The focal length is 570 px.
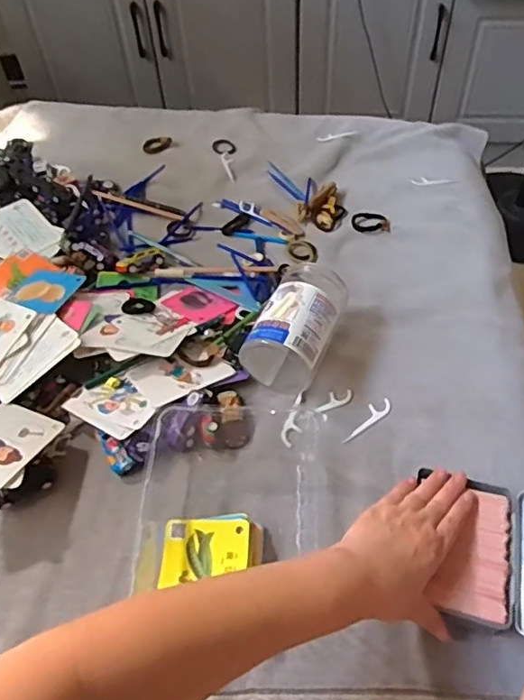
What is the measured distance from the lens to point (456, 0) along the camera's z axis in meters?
1.29

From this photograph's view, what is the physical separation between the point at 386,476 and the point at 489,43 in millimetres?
1288

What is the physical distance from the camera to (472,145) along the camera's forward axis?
985mm

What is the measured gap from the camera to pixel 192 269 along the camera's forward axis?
0.77 m

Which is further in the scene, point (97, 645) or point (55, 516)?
point (55, 516)

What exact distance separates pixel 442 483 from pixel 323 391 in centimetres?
17.0

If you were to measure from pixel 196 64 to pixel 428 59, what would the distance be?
0.61 meters

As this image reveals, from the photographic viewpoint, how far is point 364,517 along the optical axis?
18.63 inches

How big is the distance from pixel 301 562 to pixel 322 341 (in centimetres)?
26.8

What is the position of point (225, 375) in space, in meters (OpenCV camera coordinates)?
(-0.040, 0.028, 0.643)

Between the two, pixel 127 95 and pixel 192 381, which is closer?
pixel 192 381

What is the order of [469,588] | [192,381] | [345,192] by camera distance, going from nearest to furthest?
1. [469,588]
2. [192,381]
3. [345,192]

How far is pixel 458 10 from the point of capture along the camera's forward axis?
1311 mm

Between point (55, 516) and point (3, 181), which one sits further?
point (3, 181)

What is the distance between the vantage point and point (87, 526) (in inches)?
22.06

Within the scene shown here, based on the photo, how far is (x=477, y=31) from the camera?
1.35 m

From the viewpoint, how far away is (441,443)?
59.2 cm

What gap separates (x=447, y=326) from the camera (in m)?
0.69

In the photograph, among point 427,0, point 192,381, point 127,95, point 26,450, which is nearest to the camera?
point 26,450

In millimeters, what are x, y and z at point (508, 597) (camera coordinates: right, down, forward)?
(204, 205, 471)

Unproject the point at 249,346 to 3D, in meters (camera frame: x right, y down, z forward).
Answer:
(-0.013, -0.004, 0.611)

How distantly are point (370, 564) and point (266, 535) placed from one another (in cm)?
15.0

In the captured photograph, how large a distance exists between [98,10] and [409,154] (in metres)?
0.97
